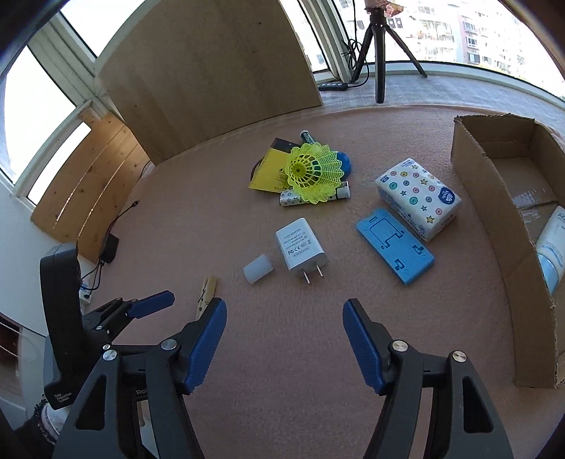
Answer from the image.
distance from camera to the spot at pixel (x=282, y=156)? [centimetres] 29
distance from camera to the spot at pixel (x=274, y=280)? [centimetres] 22
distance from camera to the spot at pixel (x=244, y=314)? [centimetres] 21
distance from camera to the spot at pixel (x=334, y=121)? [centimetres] 31
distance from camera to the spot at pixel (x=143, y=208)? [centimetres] 46
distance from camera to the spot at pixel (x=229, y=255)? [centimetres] 26
